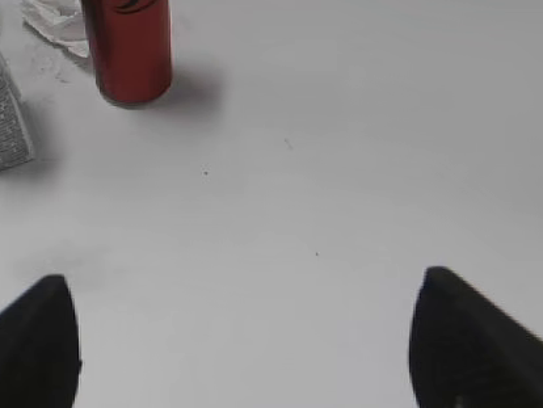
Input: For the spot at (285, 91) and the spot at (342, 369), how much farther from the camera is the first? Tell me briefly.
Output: Around 12.6 centimetres, I think.
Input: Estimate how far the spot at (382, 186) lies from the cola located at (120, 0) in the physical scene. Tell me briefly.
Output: About 20.9 centimetres, straight-line.
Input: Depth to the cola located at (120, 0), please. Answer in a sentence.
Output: I'd say 40.2 centimetres.
